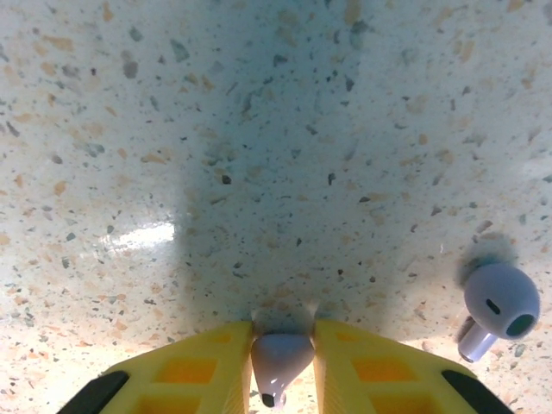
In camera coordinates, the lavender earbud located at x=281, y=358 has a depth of 8.3 cm.
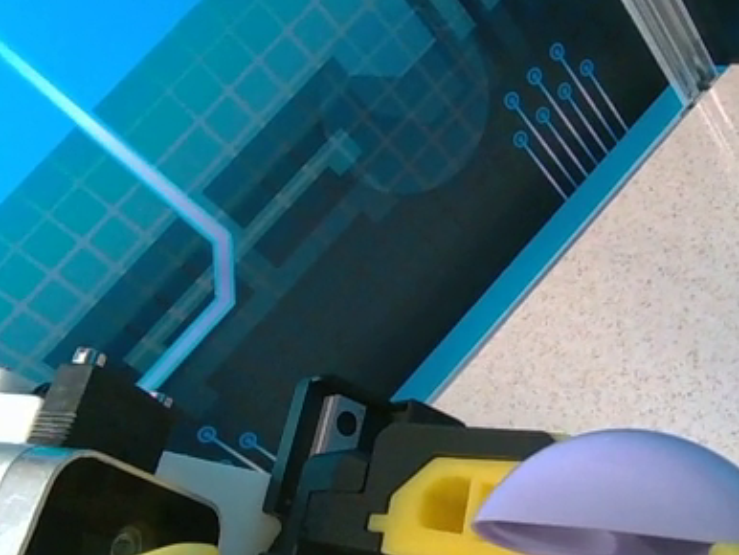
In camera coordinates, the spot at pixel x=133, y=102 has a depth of 66.2 cm.
